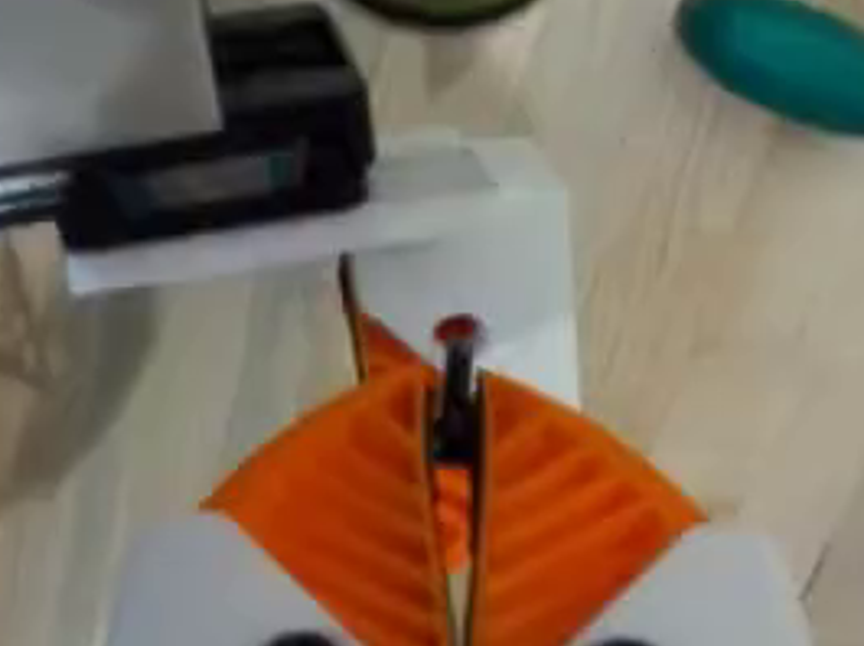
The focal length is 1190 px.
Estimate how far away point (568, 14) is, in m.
0.380
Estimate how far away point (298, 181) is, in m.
0.194
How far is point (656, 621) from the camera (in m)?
0.148
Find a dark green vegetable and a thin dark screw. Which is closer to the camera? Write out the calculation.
Dark green vegetable: pixel (803, 60), depth ≈ 37.2 cm
Thin dark screw: pixel (454, 429), depth ≈ 18.8 cm
Depths: 18.8 < 37.2
Closer to the camera: thin dark screw
